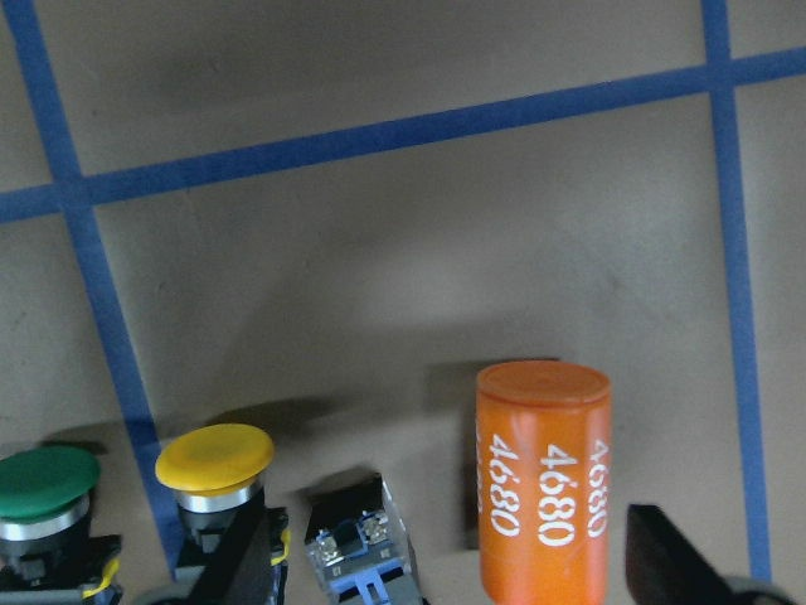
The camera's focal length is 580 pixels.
Question: how far left-right is the green-capped button at x=44, y=479 relative to the hand
Answer in a sentence.
Answer: Taken left-right from the claw, the green-capped button at x=44, y=479 is located 0.132 meters to the left.

Question: how far is the yellow-capped button at x=215, y=461 off the gripper centerline, left or right? Answer in a sentence.
Answer: The lateral offset of the yellow-capped button at x=215, y=461 from the gripper fingertips is 0.075 meters to the left.

Question: Which way, and how far, should the hand shift sideways to be centered on the orange cylinder? Answer in a sentence.
Answer: The lateral shift required before the jaws line up with the orange cylinder is 0.032 meters to the right.

Question: What's the remaining forward stroke to the yellow-capped button at x=215, y=461? Answer in a sentence.
Answer: The along-axis distance from the fingertips to the yellow-capped button at x=215, y=461 works out to 0.032 meters.

Question: Would moving the gripper 0.013 meters in its pointing direction leave it still before the green-capped button at x=44, y=479?
Answer: yes

